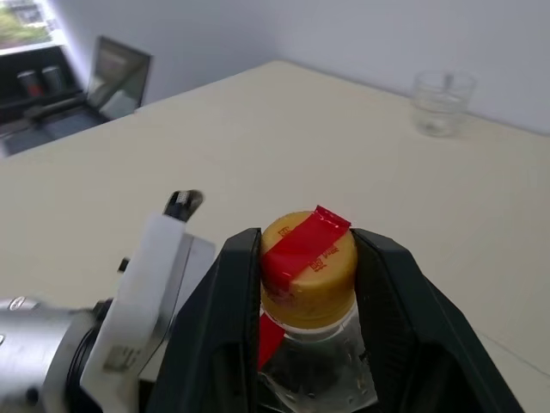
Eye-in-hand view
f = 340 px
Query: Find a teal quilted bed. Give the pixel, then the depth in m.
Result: There isn't a teal quilted bed in this view.
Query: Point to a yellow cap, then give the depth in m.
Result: (335, 277), 0.083 metres
